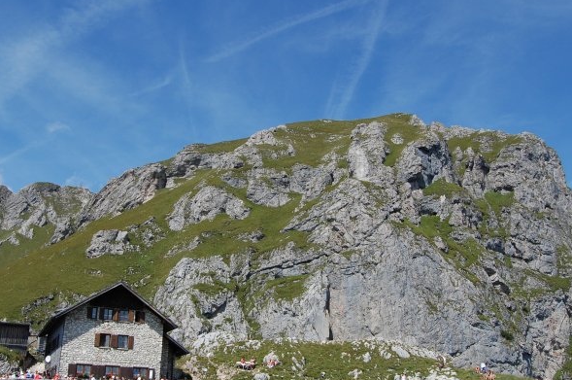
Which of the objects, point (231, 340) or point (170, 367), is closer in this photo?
point (170, 367)

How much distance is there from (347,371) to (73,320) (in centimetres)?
2789

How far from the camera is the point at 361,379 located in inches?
2315

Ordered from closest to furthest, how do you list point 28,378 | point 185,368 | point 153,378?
point 28,378, point 153,378, point 185,368

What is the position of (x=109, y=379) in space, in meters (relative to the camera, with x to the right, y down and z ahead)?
(-14.97, 16.07, 51.07)

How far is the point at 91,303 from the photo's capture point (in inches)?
2113

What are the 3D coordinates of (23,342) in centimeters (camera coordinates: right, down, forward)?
(-2833, 1653, 6461)

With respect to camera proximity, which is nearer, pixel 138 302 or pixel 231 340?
pixel 138 302

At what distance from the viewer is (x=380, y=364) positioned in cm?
6583

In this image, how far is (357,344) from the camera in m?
71.2

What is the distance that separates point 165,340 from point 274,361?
38.4ft

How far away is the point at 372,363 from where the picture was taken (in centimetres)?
6597

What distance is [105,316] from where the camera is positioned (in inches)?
2125

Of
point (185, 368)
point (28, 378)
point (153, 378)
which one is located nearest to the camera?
point (28, 378)

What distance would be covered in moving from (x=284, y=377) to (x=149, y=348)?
43.5 ft

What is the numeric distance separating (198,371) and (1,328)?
21418 millimetres

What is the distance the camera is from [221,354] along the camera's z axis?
6618 cm

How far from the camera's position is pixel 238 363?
61992 mm

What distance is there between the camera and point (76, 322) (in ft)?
173

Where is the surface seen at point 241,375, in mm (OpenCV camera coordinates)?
(-4326, 17880, 58832)

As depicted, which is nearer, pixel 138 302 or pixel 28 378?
pixel 28 378

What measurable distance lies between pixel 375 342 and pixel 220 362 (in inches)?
745

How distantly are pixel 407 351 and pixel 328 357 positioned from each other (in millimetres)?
9477
